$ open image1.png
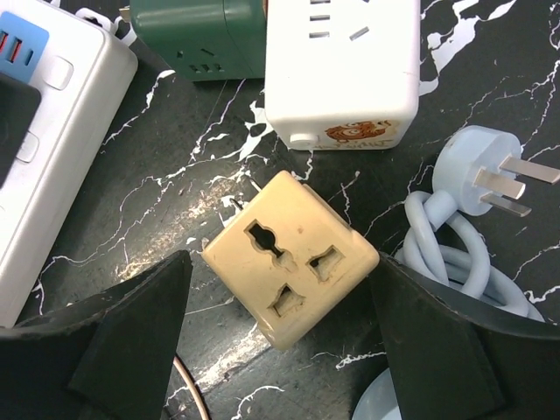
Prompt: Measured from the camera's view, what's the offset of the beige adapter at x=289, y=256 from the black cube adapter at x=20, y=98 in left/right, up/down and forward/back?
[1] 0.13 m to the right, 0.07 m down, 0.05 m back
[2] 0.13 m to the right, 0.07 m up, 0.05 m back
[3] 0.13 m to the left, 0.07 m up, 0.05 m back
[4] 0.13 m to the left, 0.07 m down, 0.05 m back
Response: 1

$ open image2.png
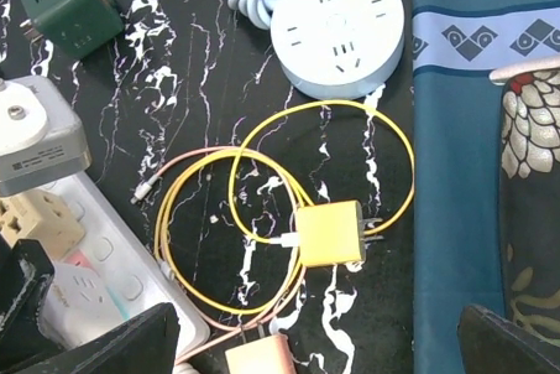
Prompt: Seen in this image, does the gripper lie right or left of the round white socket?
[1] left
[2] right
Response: 1

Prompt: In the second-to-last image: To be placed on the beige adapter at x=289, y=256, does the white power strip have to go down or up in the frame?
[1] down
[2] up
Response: 1

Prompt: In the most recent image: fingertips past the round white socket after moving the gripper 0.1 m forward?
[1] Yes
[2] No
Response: 2

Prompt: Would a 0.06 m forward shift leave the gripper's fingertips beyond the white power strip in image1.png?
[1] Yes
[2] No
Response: 1

